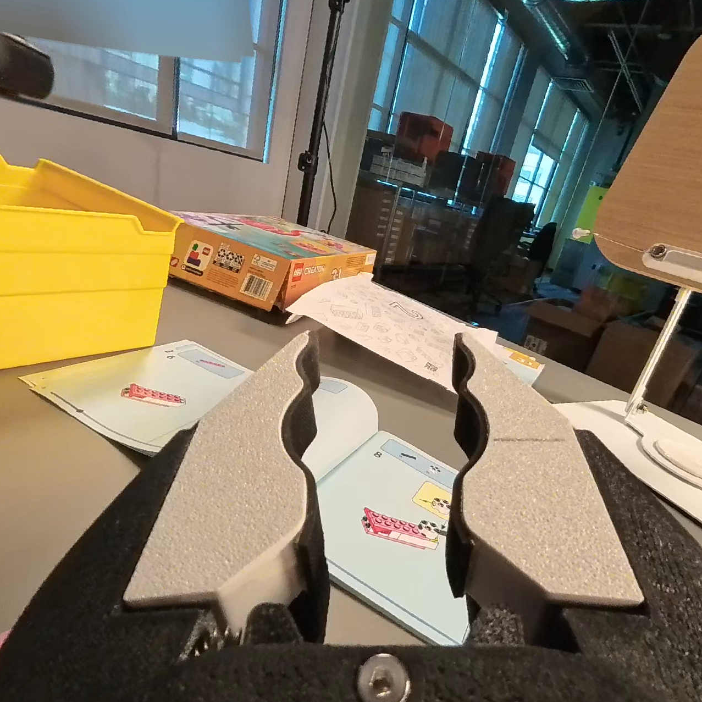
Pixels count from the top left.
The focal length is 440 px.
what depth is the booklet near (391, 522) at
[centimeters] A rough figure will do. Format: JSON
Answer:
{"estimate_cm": 23}
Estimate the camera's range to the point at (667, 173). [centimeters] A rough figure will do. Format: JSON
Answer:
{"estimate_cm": 38}
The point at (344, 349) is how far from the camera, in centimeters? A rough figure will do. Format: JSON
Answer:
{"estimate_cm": 45}
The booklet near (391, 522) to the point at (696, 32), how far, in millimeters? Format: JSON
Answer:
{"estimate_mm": 5636}
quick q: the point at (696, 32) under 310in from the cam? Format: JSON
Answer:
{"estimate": true}
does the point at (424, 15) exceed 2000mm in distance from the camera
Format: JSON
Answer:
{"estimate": true}
